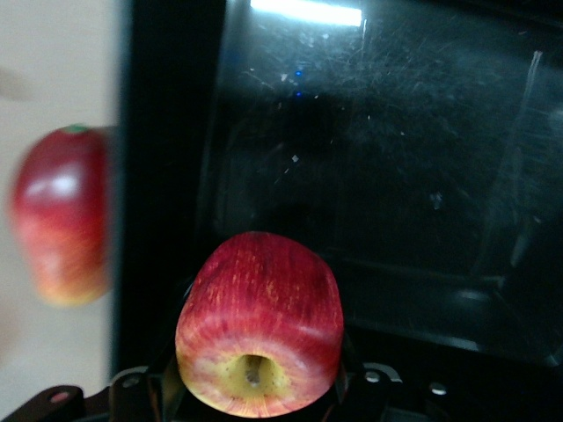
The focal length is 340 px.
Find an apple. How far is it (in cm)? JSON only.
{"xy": [259, 330], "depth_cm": 11.3}
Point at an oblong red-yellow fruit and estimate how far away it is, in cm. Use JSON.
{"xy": [62, 216], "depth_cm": 18.0}
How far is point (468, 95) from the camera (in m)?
0.19
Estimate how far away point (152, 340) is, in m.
0.19
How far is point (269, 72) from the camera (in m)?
0.20
